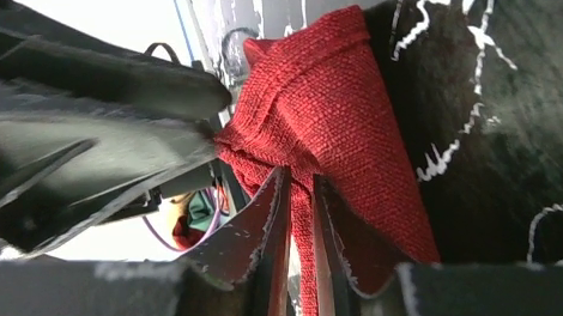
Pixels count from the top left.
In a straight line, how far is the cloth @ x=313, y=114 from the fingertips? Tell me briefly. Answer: The fingertips are 47 mm from the cloth @ x=313, y=114.
